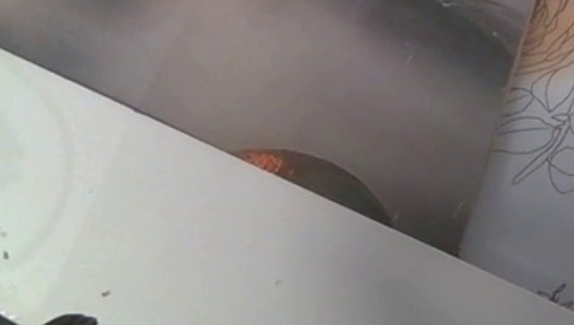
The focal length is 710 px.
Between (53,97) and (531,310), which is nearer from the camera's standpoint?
(531,310)

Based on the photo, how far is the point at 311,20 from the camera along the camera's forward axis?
162 millimetres

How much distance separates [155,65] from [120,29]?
0.044 feet

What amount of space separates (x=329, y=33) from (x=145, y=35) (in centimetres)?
4.4

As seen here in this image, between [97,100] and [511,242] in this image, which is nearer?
[511,242]

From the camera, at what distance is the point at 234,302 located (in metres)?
0.15

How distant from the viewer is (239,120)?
0.534ft

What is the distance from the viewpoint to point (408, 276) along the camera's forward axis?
0.15 metres

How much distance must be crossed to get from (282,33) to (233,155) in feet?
0.10

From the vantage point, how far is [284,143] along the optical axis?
159 mm

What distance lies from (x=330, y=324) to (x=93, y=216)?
2.27 inches

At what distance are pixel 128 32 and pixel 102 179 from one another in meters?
0.04

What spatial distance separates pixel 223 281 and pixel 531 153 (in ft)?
0.23

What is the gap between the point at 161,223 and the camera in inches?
6.39

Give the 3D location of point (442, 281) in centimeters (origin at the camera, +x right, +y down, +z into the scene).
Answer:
(3.2, 2.4, 14.4)

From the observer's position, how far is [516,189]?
0.15m

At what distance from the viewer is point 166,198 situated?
163mm

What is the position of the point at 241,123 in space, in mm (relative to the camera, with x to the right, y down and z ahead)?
(-9, -9, 162)

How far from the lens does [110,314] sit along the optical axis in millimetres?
163

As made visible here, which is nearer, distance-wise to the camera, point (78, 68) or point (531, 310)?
point (531, 310)

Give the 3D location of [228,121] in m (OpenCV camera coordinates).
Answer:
(-0.012, -0.009, 0.163)
